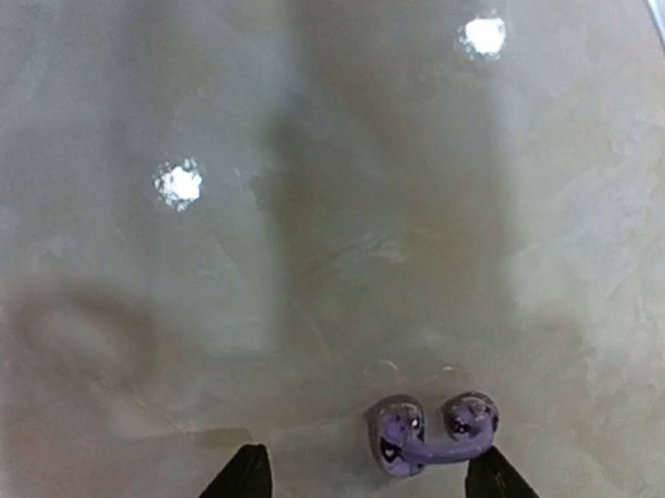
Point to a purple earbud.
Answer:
(436, 451)

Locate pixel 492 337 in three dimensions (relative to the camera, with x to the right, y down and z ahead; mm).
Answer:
(36, 21, 104)

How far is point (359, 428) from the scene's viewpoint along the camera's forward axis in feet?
0.348

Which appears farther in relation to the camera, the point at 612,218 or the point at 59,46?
the point at 612,218

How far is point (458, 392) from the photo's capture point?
10.7 cm

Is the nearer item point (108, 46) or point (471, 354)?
point (108, 46)

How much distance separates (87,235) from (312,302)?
0.159 feet

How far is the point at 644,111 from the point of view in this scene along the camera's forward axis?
9.4 centimetres

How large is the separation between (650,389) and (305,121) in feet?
0.403

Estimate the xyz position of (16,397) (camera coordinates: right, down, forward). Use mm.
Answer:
(-77, 37, 95)

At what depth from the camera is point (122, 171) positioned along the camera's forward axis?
0.086m

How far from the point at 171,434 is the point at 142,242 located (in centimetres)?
4.6

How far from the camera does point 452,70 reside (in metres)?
0.088

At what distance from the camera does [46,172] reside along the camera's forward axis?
0.084 m

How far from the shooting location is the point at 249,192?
0.090 metres

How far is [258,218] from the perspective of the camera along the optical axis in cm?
9.1

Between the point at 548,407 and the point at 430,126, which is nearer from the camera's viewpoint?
the point at 430,126
